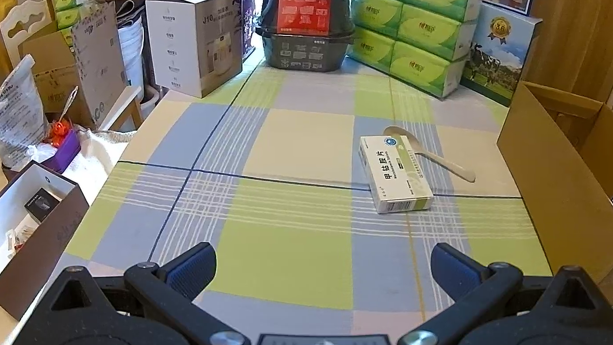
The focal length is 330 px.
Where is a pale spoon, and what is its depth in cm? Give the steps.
Location: (433, 156)
Edge pixels: (386, 127), (475, 180)
Apparent size = sqrt((475 - 386)**2 + (180 - 127)**2) = 104 px
Actual size ~ 15.5 cm
Distance from the camera = focal length * actual size / apparent size = 330 * 15.5 / 104 = 49.2 cm
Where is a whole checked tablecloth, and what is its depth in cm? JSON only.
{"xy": [287, 238], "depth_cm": 35.7}
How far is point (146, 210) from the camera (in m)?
0.364
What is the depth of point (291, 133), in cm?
50.5
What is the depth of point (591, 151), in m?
0.481
